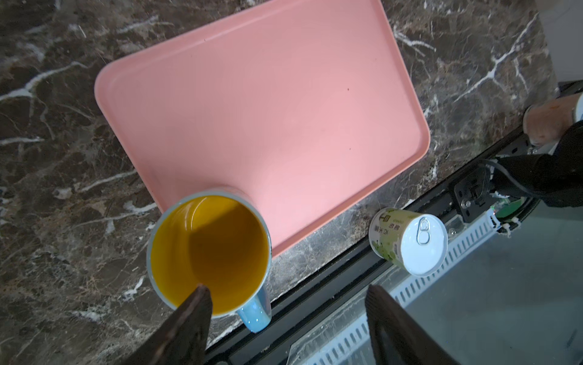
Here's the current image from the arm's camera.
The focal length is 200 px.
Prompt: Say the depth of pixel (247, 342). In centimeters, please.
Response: 27.1

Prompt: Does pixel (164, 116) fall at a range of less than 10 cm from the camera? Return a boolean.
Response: False

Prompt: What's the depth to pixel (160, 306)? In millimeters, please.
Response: 245

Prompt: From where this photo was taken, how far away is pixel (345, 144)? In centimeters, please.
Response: 29.6

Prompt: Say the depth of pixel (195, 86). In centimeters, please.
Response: 24.7

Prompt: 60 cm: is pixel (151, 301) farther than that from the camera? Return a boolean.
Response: False

